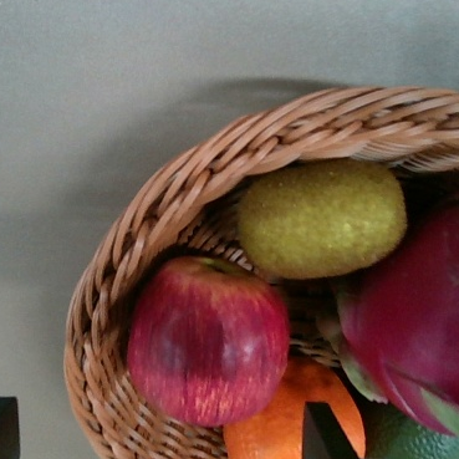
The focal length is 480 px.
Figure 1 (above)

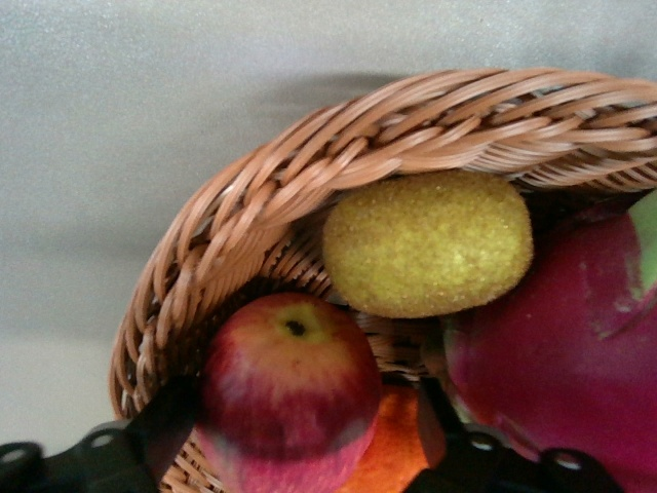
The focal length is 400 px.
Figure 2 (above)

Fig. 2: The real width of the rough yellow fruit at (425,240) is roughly 4.4 centimetres.
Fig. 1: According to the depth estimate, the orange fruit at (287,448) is 22.1 centimetres from the camera.
